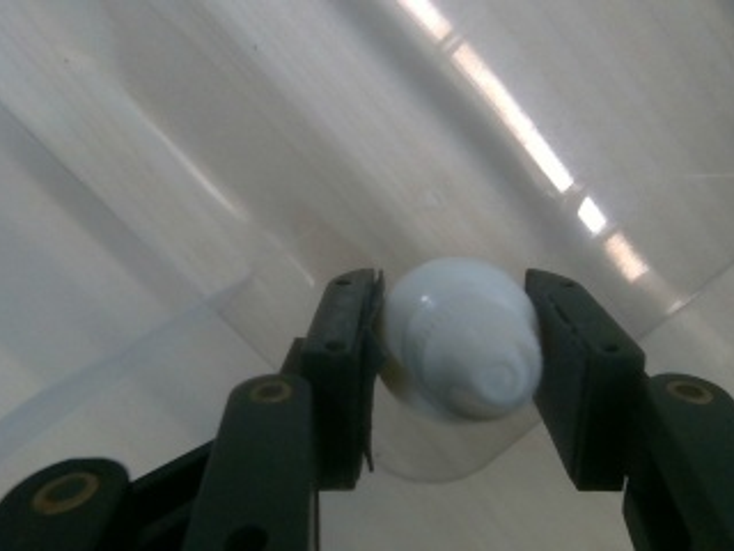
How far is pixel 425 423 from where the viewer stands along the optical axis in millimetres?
157

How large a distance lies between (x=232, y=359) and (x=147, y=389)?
0.03 metres

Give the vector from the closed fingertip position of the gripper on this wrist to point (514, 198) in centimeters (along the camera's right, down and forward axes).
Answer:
(2.6, -2.9, 2.9)

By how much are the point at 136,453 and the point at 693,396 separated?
0.525 ft

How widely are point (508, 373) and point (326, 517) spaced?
119 millimetres

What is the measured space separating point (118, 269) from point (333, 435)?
0.347 feet

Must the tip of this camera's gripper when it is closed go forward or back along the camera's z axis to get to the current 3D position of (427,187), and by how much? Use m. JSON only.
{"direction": "forward", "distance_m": 0.030}

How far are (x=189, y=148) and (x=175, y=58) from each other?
0.02 metres

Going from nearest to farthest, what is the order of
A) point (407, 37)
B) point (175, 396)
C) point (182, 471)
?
point (182, 471) → point (407, 37) → point (175, 396)

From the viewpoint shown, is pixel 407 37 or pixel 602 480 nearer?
pixel 602 480

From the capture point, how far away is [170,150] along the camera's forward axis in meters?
0.14

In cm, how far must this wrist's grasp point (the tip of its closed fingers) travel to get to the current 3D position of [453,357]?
3.6

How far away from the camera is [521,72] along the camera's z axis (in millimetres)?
133

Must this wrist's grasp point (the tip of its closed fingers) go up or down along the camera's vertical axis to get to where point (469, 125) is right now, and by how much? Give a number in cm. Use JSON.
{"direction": "up", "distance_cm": 4.8}

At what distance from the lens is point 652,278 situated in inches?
5.63

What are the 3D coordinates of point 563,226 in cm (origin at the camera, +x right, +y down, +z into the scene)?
(5.7, -1.4, 14.1)

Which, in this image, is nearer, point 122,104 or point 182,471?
point 182,471

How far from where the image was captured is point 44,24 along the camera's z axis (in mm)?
138

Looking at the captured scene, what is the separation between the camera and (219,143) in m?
0.14

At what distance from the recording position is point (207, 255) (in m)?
0.15

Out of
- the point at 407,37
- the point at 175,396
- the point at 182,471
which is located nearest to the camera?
the point at 182,471

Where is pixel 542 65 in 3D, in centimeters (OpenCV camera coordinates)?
(4.8, -5.7, 13.2)

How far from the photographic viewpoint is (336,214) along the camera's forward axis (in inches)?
5.69

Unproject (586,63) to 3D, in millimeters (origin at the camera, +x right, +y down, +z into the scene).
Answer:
(60, -58, 131)

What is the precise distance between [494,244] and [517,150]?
27 millimetres

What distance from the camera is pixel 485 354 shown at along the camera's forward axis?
0.07 m
